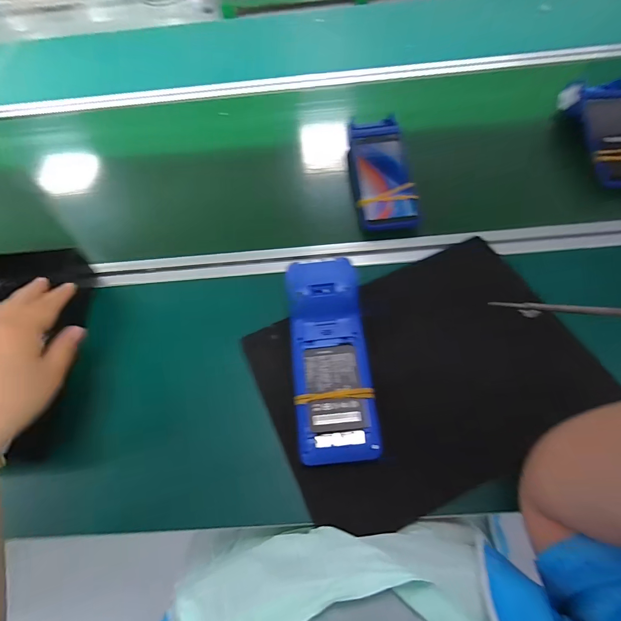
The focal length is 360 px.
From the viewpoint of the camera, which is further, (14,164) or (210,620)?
(14,164)

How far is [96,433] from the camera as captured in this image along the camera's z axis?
42.1 cm

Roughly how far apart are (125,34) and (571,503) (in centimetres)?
134.1

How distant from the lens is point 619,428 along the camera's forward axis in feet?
0.660

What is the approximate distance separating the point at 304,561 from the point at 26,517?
28.8 cm

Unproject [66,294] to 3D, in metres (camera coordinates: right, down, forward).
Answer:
(-0.233, -0.015, 0.341)

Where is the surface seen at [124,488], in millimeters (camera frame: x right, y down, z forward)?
(-219, 209, 417)

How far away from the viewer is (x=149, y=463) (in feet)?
1.442

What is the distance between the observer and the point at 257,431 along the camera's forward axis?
482mm

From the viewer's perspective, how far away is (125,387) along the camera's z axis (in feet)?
1.479

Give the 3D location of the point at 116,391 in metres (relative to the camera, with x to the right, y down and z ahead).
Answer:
(-0.243, 0.101, 0.444)

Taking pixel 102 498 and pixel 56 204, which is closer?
pixel 102 498

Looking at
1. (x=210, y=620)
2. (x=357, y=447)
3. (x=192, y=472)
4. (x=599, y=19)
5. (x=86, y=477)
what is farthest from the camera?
(x=599, y=19)

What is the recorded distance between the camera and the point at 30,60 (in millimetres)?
867

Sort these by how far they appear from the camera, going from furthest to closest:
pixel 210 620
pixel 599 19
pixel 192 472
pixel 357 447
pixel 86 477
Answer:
pixel 599 19 → pixel 192 472 → pixel 86 477 → pixel 357 447 → pixel 210 620

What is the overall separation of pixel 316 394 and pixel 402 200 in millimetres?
304

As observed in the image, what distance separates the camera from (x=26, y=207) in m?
0.909

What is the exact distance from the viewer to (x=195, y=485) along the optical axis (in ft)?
1.464

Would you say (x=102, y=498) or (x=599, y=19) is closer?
(x=102, y=498)

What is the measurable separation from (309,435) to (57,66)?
1136 millimetres

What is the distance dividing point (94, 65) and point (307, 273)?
3.324ft

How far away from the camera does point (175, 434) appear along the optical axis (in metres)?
0.461

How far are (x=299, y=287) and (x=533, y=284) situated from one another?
0.493 metres
